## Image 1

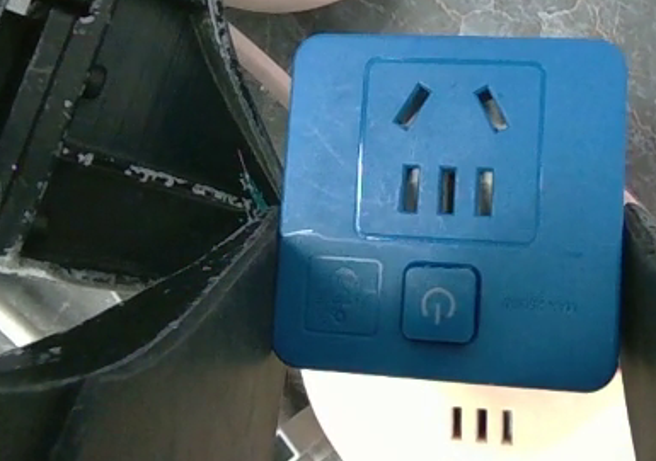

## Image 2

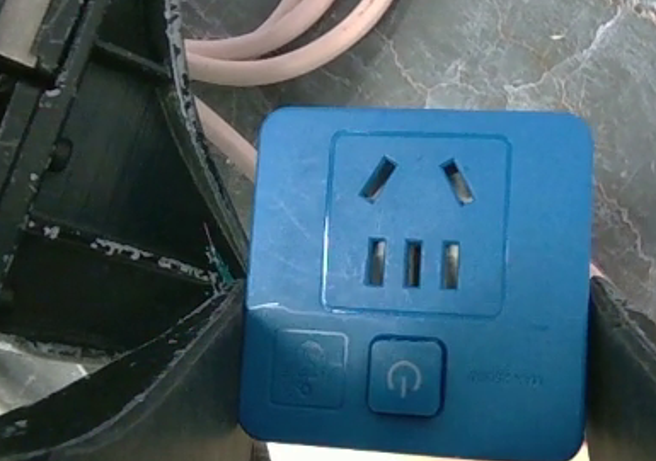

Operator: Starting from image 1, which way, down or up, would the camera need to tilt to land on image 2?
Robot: up
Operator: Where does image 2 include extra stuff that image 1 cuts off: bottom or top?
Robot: top
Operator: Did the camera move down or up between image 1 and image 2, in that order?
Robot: up
